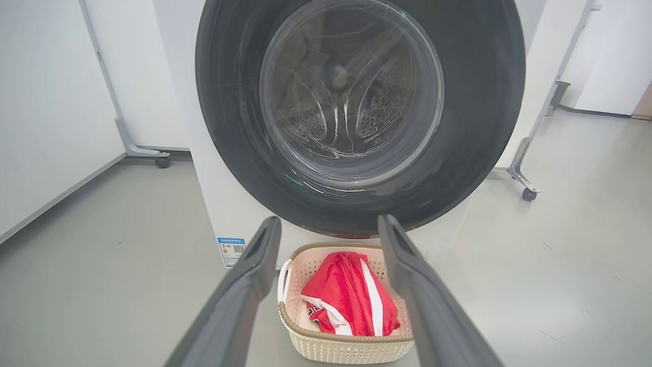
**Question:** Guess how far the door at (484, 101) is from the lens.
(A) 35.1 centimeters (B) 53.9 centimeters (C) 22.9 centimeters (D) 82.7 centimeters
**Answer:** (A)

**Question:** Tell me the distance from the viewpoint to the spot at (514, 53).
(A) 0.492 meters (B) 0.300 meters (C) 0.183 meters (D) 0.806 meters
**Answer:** (B)

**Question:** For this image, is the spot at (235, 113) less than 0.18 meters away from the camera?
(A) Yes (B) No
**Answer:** (B)

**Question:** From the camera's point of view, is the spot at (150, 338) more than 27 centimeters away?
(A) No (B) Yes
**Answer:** (B)

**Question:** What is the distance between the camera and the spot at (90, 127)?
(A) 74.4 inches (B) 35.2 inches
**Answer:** (B)

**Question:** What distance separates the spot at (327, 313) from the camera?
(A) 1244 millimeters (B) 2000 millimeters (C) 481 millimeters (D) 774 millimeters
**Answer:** (C)

